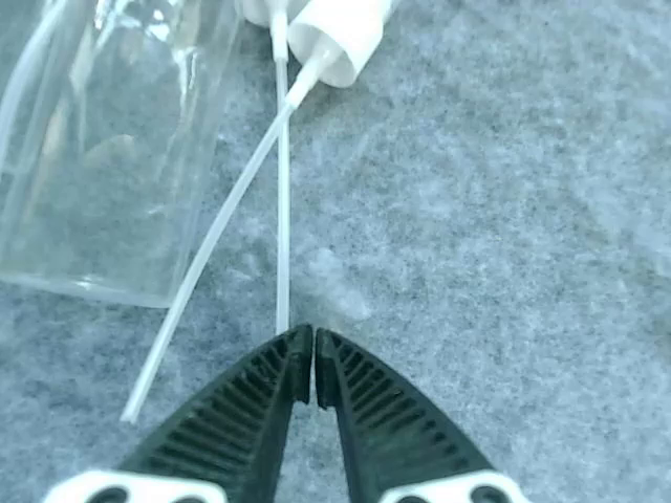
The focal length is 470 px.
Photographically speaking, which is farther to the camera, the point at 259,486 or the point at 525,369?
the point at 525,369

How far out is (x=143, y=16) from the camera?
5.75 inches

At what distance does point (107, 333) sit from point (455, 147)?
0.375ft

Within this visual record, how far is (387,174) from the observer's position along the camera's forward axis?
14.2 cm

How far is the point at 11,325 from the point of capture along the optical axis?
0.434 feet

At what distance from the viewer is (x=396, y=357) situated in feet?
0.44

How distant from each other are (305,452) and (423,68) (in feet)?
0.39

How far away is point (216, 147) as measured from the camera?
0.466ft

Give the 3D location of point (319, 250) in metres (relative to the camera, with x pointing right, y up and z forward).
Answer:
(-0.008, 0.000, 0.137)

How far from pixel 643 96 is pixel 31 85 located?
18.8 centimetres

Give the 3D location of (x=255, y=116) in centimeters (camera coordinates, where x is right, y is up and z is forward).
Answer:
(-2.8, 4.1, 14.4)

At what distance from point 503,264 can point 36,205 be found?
0.14m

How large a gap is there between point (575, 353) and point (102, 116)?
0.15 metres

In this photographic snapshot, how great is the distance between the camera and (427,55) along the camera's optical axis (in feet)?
0.49

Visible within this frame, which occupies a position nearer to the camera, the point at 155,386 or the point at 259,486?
the point at 259,486

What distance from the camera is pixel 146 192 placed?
0.14 m

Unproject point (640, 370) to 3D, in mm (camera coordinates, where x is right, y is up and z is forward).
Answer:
(83, -34, 135)

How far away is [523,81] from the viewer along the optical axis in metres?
0.15

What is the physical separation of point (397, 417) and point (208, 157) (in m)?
0.09

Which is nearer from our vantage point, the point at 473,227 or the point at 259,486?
the point at 259,486

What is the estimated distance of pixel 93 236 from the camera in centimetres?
13.6
